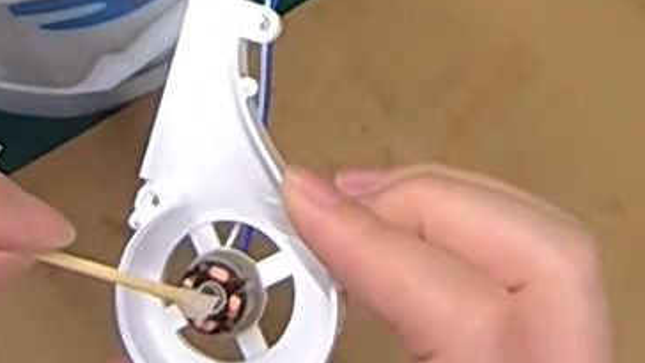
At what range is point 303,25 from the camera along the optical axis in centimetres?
48.5

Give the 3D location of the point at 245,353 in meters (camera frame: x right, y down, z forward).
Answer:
(-0.016, 0.035, 0.203)

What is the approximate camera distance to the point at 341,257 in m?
0.174

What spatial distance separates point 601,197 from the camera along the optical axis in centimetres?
46.7

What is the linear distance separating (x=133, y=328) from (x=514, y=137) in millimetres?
303

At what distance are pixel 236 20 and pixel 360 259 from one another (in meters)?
0.051

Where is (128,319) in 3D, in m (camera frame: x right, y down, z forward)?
(-0.038, 0.027, 0.199)

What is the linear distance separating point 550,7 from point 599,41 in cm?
2.9

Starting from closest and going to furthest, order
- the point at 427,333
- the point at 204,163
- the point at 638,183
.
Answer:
the point at 427,333, the point at 204,163, the point at 638,183

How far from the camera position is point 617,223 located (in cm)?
46.3

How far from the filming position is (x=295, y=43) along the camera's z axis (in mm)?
481

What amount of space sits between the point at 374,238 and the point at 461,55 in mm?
320

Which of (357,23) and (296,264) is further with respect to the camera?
(357,23)

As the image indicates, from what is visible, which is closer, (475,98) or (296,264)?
(296,264)

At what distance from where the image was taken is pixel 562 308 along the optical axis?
0.577ft

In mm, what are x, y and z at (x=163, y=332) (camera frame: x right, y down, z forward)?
(-32, 31, 204)

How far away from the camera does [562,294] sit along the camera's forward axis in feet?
0.576

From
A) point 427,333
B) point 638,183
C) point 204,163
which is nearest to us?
point 427,333

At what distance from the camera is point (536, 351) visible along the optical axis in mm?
177

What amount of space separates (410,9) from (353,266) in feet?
1.089

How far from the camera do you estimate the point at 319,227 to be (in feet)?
0.575

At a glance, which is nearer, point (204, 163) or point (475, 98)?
point (204, 163)

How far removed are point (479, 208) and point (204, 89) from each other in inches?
2.23
